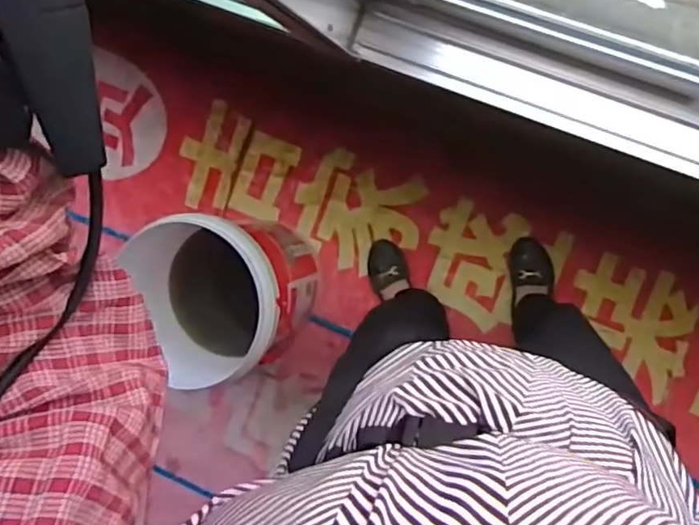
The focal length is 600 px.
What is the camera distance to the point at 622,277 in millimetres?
1179

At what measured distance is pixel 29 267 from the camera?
0.24m

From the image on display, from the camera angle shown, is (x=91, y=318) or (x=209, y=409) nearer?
(x=91, y=318)

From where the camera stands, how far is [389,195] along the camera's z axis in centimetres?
127.7

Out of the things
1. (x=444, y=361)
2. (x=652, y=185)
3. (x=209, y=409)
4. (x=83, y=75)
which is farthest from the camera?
(x=209, y=409)

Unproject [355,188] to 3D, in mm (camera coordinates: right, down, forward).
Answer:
(18, -162, 1288)

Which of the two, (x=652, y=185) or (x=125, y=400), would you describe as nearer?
(x=125, y=400)

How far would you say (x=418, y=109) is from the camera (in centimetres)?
120.3

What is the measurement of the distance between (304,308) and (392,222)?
260 millimetres

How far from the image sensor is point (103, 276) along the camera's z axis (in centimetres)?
28.4

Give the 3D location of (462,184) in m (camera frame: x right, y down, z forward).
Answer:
(0.242, -0.166, 1.231)

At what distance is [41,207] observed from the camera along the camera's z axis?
0.26 metres

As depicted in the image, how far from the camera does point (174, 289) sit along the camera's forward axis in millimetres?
1252

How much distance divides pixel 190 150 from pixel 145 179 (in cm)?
13.0

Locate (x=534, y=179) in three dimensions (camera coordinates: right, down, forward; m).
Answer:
(0.384, -0.173, 1.185)

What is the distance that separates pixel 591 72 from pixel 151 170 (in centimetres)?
107.4

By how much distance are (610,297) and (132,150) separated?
109.5 centimetres

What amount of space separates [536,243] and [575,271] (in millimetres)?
101

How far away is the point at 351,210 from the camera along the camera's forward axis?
1296mm

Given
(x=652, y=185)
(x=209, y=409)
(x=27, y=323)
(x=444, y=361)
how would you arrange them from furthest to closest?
1. (x=209, y=409)
2. (x=652, y=185)
3. (x=444, y=361)
4. (x=27, y=323)

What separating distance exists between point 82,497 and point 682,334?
3.984 ft

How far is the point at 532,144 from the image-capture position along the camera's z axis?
1170 mm

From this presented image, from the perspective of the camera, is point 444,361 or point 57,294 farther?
point 444,361
